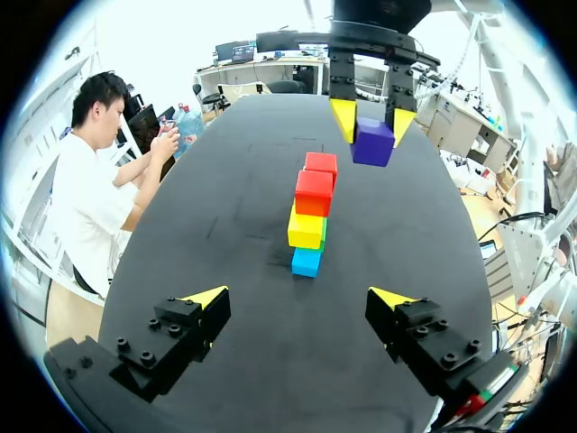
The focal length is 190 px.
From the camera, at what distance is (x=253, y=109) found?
54.1 centimetres

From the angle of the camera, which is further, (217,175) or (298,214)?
(217,175)

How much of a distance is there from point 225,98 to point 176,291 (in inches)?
66.00

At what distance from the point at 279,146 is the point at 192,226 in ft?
0.823

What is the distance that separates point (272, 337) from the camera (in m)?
0.188

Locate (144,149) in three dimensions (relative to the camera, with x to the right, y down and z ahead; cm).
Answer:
(-139.0, -65.0, 122.0)

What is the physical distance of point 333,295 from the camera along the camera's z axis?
0.218m

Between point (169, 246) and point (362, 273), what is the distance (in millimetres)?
293

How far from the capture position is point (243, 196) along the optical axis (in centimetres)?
31.3

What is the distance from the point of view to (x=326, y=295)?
0.218 m

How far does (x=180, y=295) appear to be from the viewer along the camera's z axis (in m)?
0.211

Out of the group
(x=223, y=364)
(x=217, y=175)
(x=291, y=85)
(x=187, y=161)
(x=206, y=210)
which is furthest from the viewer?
(x=291, y=85)

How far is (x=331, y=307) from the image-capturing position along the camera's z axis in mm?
209

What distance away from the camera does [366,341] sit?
18.1 cm

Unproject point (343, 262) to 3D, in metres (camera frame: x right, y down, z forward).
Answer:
(0.062, 0.055, 0.243)

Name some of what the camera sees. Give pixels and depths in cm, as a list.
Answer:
- red cubes (315, 186): 16.0 cm

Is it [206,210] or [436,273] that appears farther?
[206,210]

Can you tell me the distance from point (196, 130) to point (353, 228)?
2066 mm
